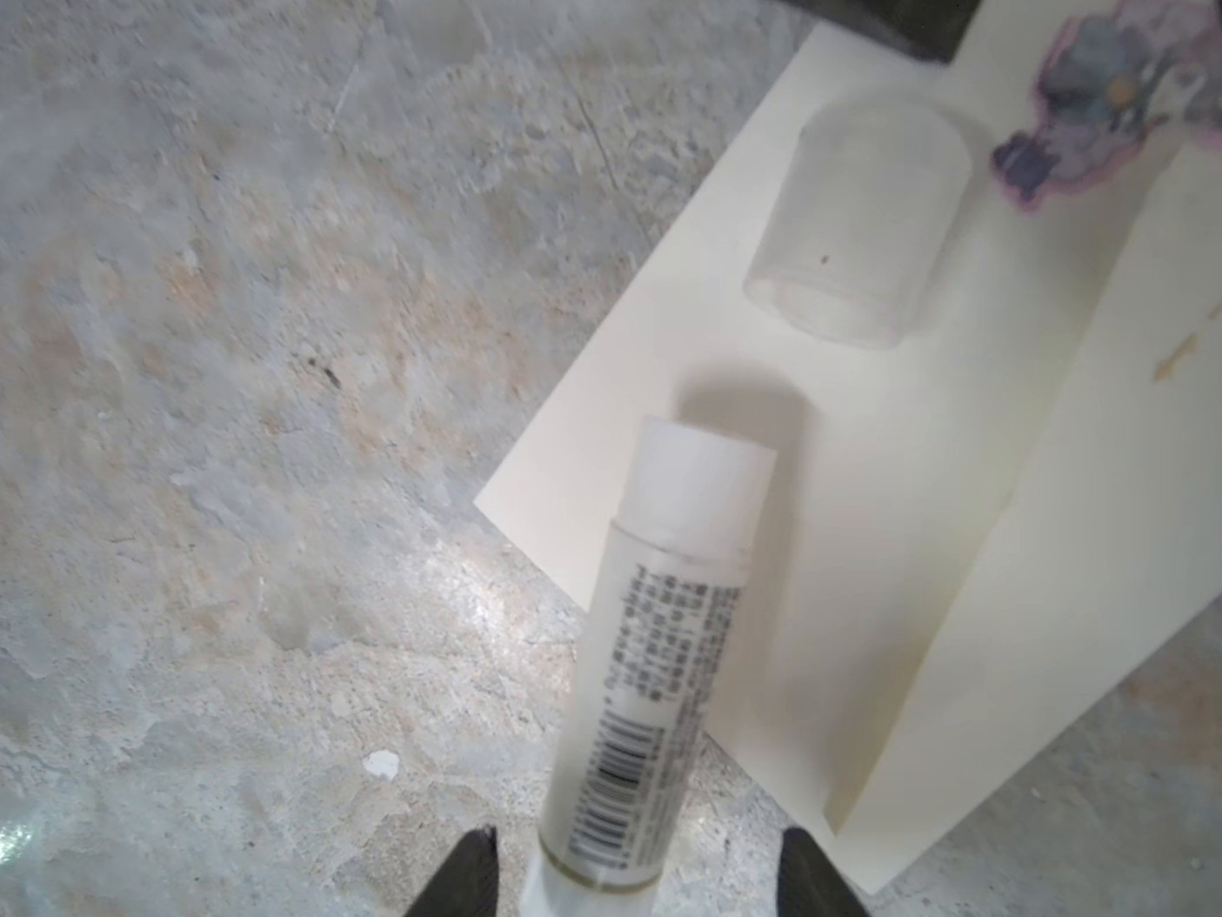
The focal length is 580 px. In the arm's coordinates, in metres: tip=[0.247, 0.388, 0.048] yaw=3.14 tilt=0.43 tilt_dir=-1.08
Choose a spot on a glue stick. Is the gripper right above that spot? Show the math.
Glue stick: pixel (650, 674)
Spot straight below the gripper: (617, 866)
Gap right in the image ≈ 0.005 m
Gap up in the image ≈ 0.030 m
Image right, in the arm's axes = (cos(yaw), sin(yaw)) = (cos(3.14), sin(3.14)) = (-1.000, 0.002)
Image up, in the arm's axes = (-sin(yaw), cos(yaw)) = (-0.002, -1.000)
Move = gap right × image right + gap up × image up = 0.005 × (-1.000, 0.002) + 0.030 × (-0.002, -1.000) = (-0.005, -0.030) m
Goal = tip + move = (0.247, 0.388) + (-0.005, -0.030) = (0.242, 0.358) m
Distance to move = √((-0.005)² + (-0.030)²) = 0.030 m
Lined up (within 0.02 m)? 0.030 ≥ 0.02, so no
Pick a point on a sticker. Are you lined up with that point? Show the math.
Sticker: pixel (1156, 104)
Spot straight below the gripper: (617, 866)
Gap right in the image ≈ 0.082 m
Gap up in the image ≈ 0.113 m
Image right, in the arm's axes = (cos(yaw), sin(yaw)) = (cos(3.14), sin(3.14)) = (-1.000, 0.002)
Image up, in the arm's axes = (-sin(yaw), cos(yaw)) = (-0.002, -1.000)
Move = gap right × image right + gap up × image up = 0.082 × (-1.000, 0.002) + 0.113 × (-0.002, -1.000) = (-0.082, -0.113) m
Goal = tip + move = (0.247, 0.388) + (-0.082, -0.113) = (0.165, 0.275) m
Distance to move = √((-0.082)² + (-0.113)²) = 0.140 m
Lined up (within 0.02 m)? 0.140 ≥ 0.02, so no
